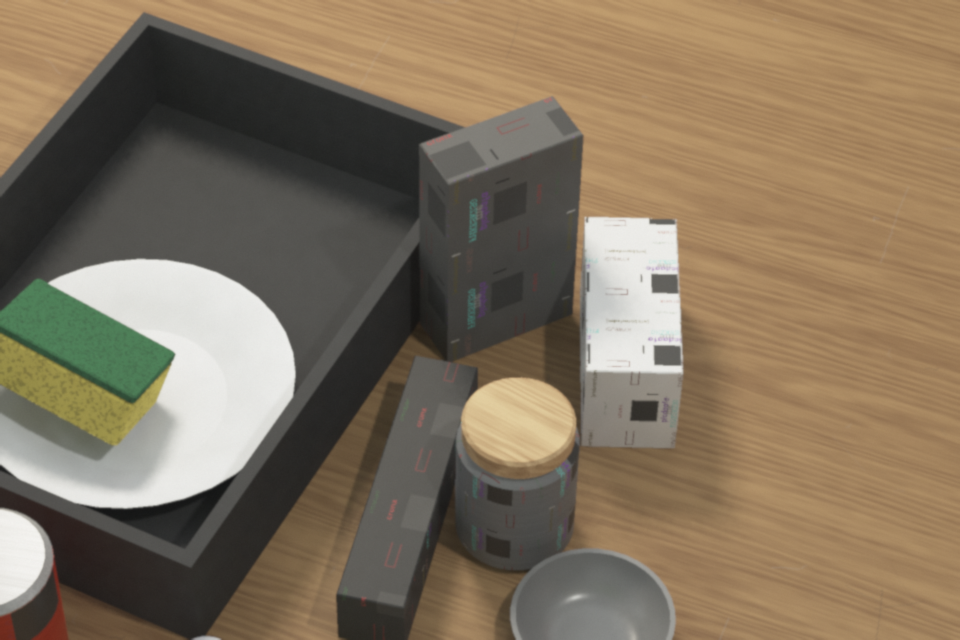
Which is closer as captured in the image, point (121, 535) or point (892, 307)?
point (121, 535)

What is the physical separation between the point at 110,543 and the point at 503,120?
342mm

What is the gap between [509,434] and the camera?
4.854 ft

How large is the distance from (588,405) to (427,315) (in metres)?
0.135

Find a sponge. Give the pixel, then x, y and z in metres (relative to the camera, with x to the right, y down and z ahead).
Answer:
(79, 362), at (-0.237, 0.025, 1.548)

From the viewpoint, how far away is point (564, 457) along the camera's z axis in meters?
1.481

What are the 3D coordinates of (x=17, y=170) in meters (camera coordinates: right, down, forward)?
(-0.292, -0.094, 1.650)

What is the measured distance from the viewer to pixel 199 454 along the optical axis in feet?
5.202

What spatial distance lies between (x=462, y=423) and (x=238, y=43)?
464 mm

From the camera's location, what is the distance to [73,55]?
1830 millimetres

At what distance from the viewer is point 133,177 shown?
1748mm

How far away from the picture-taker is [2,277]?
167.6cm

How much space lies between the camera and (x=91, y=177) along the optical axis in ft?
5.719

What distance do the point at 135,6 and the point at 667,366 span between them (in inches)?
21.07

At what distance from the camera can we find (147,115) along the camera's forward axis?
178.7 cm

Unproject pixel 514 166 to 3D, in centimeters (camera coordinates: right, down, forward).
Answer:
(2.0, -9.1, 154.3)

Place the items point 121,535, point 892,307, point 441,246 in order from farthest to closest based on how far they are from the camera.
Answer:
point 892,307 → point 441,246 → point 121,535

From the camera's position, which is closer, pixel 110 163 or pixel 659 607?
pixel 659 607
